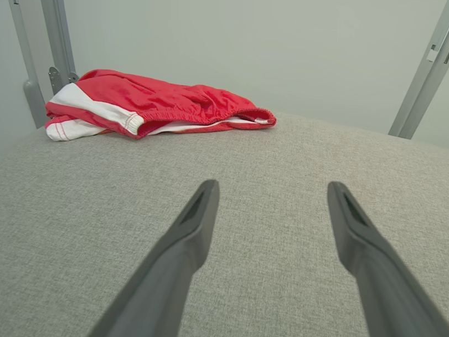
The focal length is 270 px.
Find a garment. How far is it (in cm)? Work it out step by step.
Position in the image: (134, 105)
Opposite edges: (46, 106), (248, 100)
Size in pixels = √((248 − 46)² + (106 − 100)²) = 202 px
Actual size ≈ 26.9 cm
Depth = focal length × actual size ÷ size in pixels = 270 × 26.9 ÷ 202 = 36.0 cm
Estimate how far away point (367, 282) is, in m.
0.072
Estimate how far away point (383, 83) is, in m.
0.708
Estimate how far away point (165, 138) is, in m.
0.333
